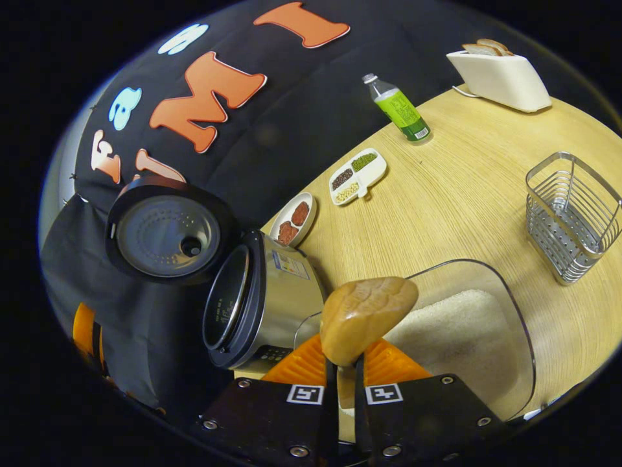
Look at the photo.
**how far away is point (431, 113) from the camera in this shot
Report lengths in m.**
0.388

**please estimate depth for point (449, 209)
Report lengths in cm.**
25.2

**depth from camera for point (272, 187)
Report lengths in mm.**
755

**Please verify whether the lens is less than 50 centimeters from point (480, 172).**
yes

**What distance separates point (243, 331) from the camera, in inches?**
7.7

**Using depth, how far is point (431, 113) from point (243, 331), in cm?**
64.0

